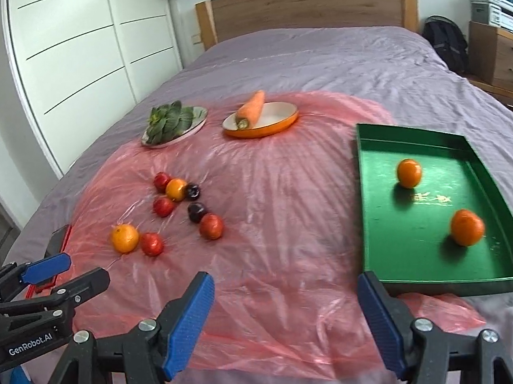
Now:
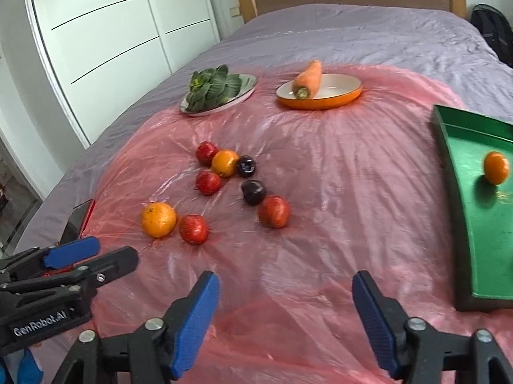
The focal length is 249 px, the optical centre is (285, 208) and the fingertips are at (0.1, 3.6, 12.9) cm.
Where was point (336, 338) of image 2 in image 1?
[253, 318]
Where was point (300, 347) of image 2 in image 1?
[224, 323]
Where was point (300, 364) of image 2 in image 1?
[224, 336]
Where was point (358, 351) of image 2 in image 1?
[270, 327]
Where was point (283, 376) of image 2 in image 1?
[212, 345]
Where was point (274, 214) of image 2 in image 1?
[209, 228]
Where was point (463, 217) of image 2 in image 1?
[362, 219]
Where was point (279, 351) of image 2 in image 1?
[209, 327]
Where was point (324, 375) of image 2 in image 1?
[242, 345]
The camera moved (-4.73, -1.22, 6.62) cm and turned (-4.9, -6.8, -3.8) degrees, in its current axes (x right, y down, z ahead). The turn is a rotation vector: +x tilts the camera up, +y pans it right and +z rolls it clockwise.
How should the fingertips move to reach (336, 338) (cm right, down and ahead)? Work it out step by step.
In image 1: (253, 318)
Lens distortion: too large to triangulate
Depth: about 15.6 cm
Right of the camera: about 3.6 cm
Down from the camera: about 9.2 cm
Offset = (right, down, depth) - fingertips = (3.6, 9.2, 15.6) - (0.1, 3.6, 12.9) = (3.5, 5.6, 2.7) cm
Between the fingers? no
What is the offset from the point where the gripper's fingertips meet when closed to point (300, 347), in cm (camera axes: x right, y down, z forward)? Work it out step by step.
In image 1: (224, 323)
Lens distortion: large, but it mostly cancels out here
With the camera's turn undone = (224, 323) rotated by (4.9, 6.8, 3.8) degrees = (250, 293)
Disparity in y = 293 - 347 = -54 px
Pixels from centre = 293 - 208 = 85 px
Depth = (focal length * move down - pixels from centre * move ahead) / disparity = (249 * (-1.22) - 85 * 6.62) / (-54) = (-303.78 - 562.7) / (-54) = -866.48 / (-54) = 16.0 cm
Right of the camera: about 1.1 cm
Down from the camera: about 9.9 cm
Offset = (right, down, depth) - fingertips = (1.1, 9.9, 16.0) - (0.1, 3.6, 12.9) = (1.0, 6.3, 3.1) cm
Between the fingers? no
